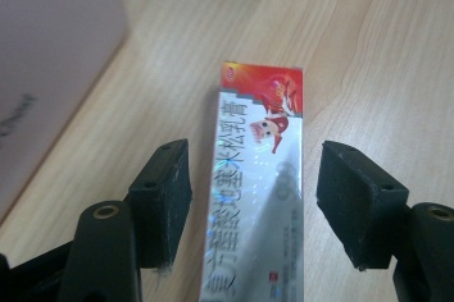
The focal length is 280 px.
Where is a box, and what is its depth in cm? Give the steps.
Location: (253, 260)
Edges: (212, 184), (300, 184)
Size in the image = 300 - 212 = 88 px
Physical size ~ 3.6 cm
Depth = focal length * physical size / size in the image = 280 * 3.6 / 88 = 11.5 cm
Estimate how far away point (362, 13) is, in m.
0.175
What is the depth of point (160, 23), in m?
0.168
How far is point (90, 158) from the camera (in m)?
0.140
